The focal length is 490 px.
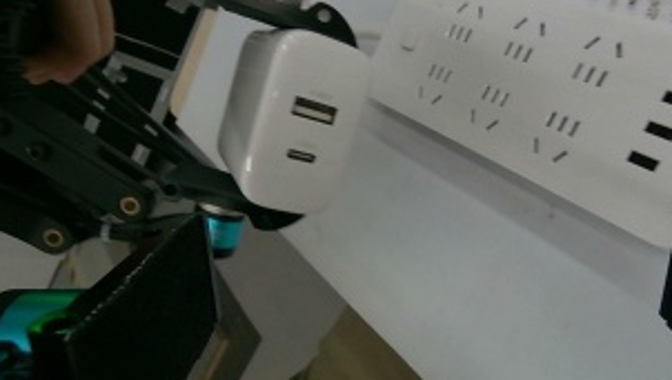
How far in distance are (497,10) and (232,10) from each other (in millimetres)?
178

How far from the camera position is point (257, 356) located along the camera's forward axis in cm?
151.4

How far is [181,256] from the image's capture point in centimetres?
8.7

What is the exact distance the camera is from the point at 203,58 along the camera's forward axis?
0.57 meters

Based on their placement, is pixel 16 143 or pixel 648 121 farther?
pixel 648 121

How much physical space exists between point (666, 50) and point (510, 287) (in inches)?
5.33

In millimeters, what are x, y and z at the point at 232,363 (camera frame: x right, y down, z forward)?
(-330, 564, 1600)

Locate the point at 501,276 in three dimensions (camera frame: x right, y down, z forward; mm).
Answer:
(91, 48, 256)

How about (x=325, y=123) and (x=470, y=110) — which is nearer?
(x=325, y=123)

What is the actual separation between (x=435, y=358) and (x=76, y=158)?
0.717 feet

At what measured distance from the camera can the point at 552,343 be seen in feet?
0.75

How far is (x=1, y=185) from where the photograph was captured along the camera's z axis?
0.435ft

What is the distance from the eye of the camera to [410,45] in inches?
11.76

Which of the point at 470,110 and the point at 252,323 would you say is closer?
the point at 470,110

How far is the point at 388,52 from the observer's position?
1.023 feet

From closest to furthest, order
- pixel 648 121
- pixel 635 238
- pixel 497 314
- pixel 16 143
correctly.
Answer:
pixel 16 143, pixel 648 121, pixel 635 238, pixel 497 314

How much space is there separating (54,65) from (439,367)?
0.768 feet

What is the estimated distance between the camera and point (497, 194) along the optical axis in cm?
26.8

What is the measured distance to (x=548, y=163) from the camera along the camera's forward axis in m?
0.22

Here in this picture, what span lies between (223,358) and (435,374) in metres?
1.50

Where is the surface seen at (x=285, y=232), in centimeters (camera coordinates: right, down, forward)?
(-3.9, 3.5, 40.0)

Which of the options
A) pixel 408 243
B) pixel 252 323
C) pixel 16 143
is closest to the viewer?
pixel 16 143
